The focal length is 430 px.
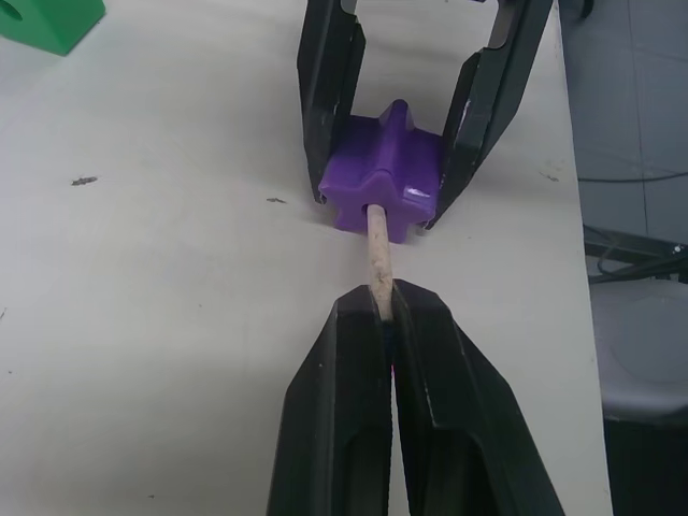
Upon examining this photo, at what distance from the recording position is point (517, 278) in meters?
0.133

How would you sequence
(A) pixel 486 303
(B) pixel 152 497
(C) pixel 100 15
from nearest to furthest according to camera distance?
1. (B) pixel 152 497
2. (A) pixel 486 303
3. (C) pixel 100 15

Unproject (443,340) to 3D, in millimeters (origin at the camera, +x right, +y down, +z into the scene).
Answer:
(17, 14, 70)

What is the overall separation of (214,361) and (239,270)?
1.10 inches

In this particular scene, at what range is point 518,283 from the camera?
5.22 inches

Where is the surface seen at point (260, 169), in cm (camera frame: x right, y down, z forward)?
(-2.8, -3.0, 14.4)

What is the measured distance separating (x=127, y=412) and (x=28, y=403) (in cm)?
2.6

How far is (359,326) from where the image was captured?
0.074m

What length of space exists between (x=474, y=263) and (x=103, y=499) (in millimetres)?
119

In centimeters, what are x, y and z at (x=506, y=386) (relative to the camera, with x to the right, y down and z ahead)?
(2.6, 2.0, 6.6)

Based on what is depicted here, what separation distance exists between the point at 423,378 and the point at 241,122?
0.401 ft

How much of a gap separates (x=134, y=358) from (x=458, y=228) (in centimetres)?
10.5

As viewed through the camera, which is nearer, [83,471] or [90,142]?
[83,471]

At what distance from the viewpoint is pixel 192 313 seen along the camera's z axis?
12.0cm

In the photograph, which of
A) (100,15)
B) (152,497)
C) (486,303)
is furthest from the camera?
(100,15)

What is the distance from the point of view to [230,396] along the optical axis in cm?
11.1

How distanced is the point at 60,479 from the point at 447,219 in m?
0.129

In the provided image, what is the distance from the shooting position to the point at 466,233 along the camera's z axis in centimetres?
13.8

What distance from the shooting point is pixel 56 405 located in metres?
0.108

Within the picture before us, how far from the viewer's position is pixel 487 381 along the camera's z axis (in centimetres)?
6.6

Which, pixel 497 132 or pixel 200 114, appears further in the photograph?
pixel 200 114

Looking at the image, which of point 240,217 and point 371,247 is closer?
point 371,247

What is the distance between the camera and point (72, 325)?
117 mm
